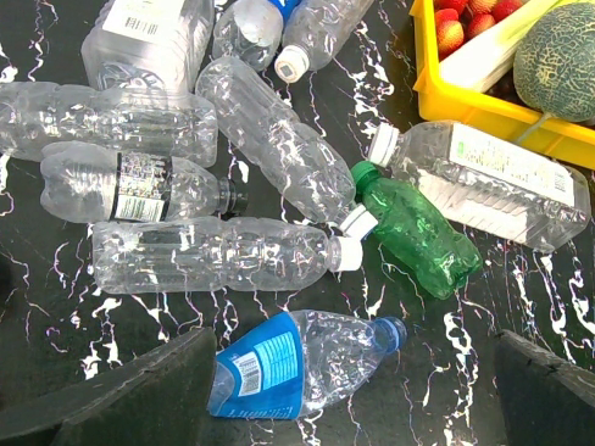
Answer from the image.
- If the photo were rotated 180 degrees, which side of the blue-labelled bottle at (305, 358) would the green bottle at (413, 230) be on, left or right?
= left
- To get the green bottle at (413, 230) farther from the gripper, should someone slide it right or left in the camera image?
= right
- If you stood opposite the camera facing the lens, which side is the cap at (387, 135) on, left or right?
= left
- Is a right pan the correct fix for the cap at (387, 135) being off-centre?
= yes
